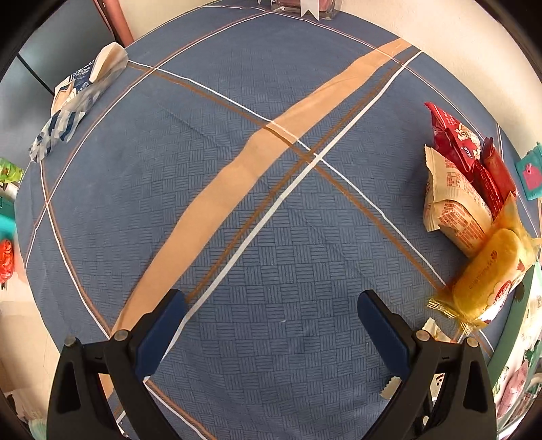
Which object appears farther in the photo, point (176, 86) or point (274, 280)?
point (176, 86)

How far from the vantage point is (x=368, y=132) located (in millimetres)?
141

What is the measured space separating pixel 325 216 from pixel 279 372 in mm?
104

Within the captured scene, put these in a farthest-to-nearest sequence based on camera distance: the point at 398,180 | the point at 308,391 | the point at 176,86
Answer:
the point at 176,86 > the point at 398,180 > the point at 308,391

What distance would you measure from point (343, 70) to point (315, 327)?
235 millimetres

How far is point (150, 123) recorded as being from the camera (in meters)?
0.15

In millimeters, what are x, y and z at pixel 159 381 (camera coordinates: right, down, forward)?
(-81, 110, 108)

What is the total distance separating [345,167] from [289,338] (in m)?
0.12

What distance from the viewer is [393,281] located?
0.12 m

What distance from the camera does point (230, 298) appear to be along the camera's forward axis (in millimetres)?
120

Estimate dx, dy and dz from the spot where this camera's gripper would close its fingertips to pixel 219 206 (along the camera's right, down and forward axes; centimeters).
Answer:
(-3.2, -5.1, 0.0)

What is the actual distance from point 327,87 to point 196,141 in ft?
0.41

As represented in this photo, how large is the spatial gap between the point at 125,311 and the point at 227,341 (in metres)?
0.08

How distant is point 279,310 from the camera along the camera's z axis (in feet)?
0.39

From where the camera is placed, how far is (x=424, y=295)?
0.12 m

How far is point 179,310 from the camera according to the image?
0.330 ft

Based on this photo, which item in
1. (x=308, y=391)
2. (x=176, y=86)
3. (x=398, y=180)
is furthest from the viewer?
(x=176, y=86)

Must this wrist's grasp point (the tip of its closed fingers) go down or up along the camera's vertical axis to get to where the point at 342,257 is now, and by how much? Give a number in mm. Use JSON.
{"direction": "up", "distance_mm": 19}

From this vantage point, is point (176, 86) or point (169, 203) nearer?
point (169, 203)

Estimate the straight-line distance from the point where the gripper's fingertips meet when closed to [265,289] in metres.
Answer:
0.01

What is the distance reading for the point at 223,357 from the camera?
0.11 m

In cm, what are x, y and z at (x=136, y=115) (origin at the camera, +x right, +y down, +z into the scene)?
(-13.4, -11.8, 15.3)

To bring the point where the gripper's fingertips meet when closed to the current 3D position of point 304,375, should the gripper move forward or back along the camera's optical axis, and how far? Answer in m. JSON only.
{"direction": "back", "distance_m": 0.021}

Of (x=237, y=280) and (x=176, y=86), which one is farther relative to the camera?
(x=176, y=86)

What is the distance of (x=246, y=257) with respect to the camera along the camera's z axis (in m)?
0.12

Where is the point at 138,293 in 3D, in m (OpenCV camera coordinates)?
(-0.093, 0.043, 0.120)

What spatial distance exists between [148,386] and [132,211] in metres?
0.14
